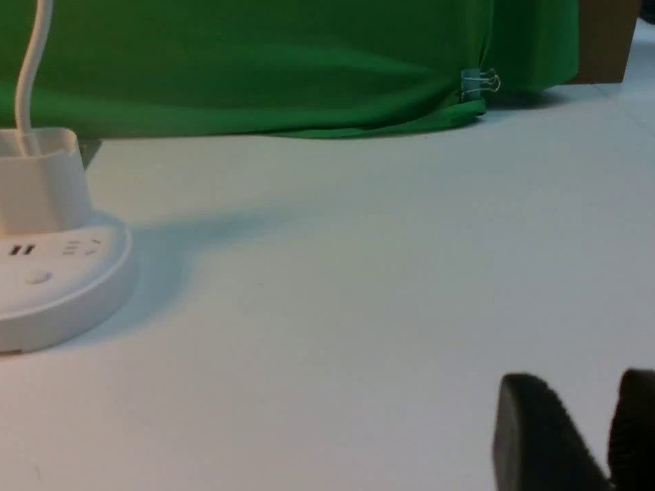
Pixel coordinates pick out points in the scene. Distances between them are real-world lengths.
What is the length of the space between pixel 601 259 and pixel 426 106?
268 mm

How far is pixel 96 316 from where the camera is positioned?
384mm

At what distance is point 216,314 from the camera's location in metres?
0.393

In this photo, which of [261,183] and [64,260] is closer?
[64,260]

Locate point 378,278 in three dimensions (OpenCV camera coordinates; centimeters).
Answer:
(3.5, 2.3, 42.0)

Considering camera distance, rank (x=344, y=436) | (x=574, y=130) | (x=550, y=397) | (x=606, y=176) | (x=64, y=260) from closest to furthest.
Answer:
(x=550, y=397)
(x=344, y=436)
(x=64, y=260)
(x=606, y=176)
(x=574, y=130)

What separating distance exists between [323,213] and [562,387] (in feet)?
0.775

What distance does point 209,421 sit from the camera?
31.9cm

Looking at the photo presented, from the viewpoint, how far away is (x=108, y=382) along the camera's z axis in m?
0.345

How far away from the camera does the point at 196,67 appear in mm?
602

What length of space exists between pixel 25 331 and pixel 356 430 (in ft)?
0.653

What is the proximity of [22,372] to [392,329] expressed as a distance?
21.2cm

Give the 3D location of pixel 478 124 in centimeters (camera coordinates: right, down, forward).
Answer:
(15.8, -12.7, 64.4)

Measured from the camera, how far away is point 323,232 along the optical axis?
0.471 m

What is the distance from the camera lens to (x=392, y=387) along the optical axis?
0.334 metres

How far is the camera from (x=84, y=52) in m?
0.583

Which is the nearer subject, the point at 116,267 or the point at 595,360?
the point at 595,360

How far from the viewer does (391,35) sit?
23.83 inches

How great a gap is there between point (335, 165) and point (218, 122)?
13.6cm

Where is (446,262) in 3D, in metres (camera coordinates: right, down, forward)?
(0.084, 0.012, 0.433)

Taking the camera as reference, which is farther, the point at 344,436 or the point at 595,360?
the point at 595,360

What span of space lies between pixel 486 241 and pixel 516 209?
5.8 centimetres

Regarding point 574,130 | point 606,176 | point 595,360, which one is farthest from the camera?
point 574,130
